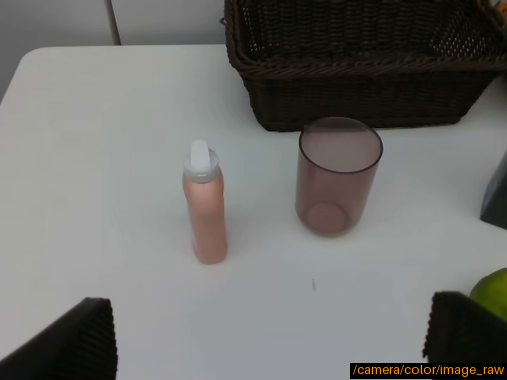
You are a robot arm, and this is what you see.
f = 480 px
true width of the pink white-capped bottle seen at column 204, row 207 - 3 cm
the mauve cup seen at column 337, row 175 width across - 6 cm
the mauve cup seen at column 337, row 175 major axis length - 11 cm
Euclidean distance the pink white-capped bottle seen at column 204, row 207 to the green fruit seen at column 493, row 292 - 23 cm
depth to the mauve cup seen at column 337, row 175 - 38 cm
